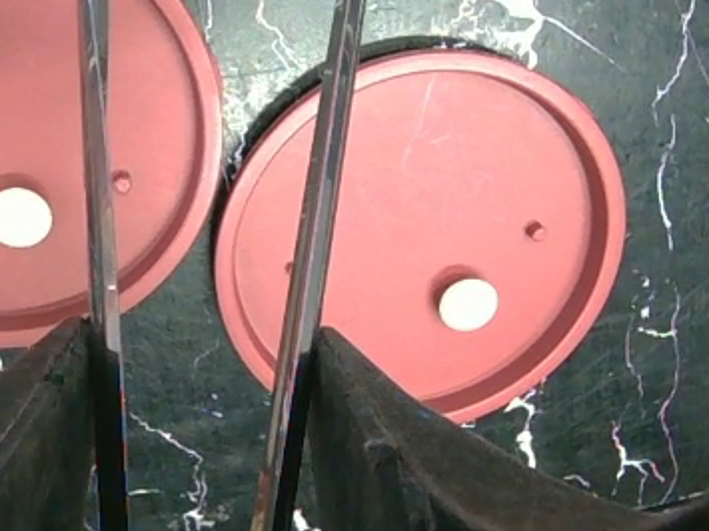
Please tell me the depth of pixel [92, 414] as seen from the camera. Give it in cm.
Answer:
13.3 centimetres.
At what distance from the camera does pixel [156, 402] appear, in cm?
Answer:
32.3 centimetres.
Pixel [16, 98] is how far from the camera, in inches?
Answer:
10.1 inches.
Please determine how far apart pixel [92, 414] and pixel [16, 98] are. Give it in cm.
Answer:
15.9 centimetres.
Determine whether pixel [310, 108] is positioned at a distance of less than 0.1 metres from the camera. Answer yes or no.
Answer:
No.
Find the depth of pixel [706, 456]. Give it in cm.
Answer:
40.5 centimetres.
